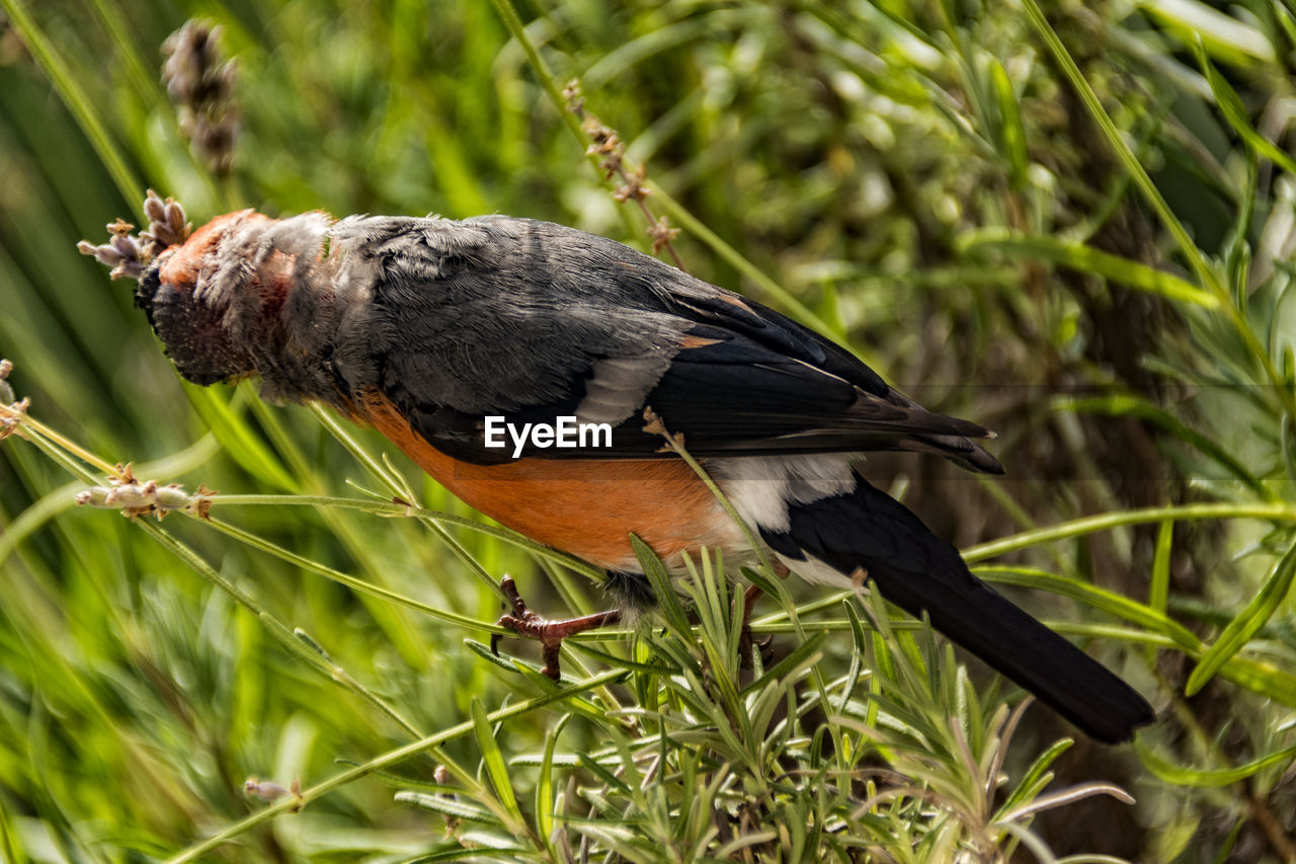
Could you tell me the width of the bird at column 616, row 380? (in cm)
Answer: About 5.7 centimeters.
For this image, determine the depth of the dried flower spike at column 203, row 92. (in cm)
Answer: About 25.9 centimeters from the camera.
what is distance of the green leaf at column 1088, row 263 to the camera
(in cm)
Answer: I'd say 27.7 centimeters.
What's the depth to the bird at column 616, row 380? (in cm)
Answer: Around 24.4 centimeters.
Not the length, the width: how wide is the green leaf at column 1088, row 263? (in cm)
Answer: Around 0.4 centimeters, I'd say.
